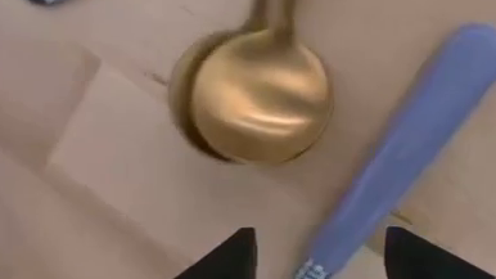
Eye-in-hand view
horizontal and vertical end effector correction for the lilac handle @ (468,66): 41 mm to the right / 42 mm up.
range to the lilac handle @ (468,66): 120 mm.
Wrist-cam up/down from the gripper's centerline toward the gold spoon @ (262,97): Up.
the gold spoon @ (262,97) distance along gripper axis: 14 mm.
